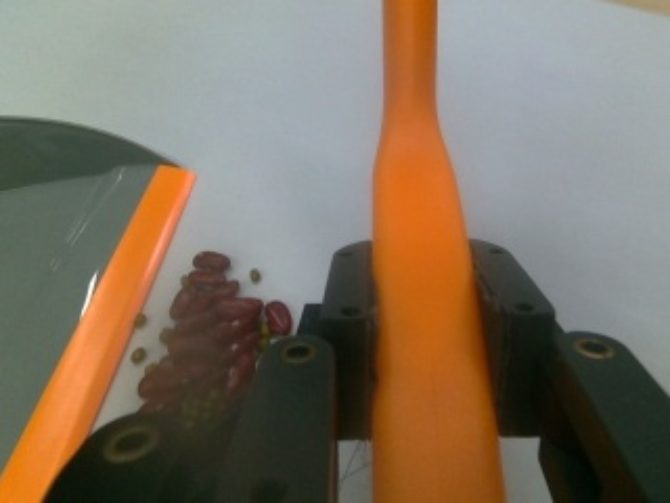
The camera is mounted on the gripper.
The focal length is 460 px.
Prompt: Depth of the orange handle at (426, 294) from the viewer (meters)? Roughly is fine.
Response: Roughly 0.09 meters.

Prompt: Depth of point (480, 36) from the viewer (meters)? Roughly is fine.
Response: Roughly 0.27 meters.

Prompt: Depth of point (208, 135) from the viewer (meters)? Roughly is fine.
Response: Roughly 0.24 meters.

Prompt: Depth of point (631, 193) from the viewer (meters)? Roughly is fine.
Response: Roughly 0.19 meters.

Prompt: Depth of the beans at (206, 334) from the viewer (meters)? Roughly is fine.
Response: Roughly 0.17 meters.

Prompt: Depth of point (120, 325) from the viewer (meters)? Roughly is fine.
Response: Roughly 0.17 meters.

